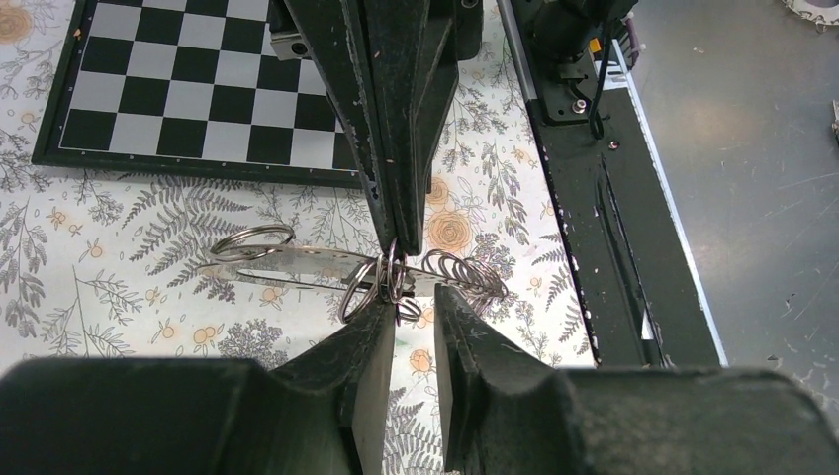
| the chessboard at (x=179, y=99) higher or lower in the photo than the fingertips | higher |
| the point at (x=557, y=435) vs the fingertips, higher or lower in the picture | lower |
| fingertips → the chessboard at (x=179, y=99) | 0.327m |
